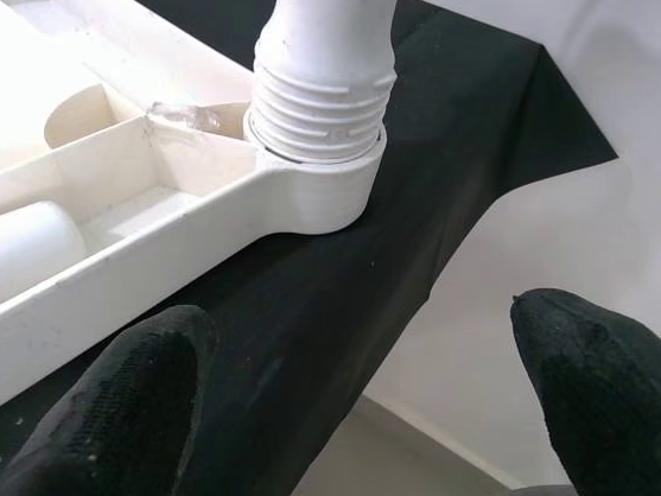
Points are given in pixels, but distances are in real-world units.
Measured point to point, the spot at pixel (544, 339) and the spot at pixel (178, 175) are 0.173 metres apart.
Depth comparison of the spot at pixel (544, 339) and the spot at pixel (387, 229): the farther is the spot at pixel (387, 229).
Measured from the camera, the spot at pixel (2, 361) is 0.137 metres away.
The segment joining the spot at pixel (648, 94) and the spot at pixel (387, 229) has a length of 0.259 metres.
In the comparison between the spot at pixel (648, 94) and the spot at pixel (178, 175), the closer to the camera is the spot at pixel (178, 175).
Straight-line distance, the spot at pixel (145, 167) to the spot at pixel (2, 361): 0.101 metres.
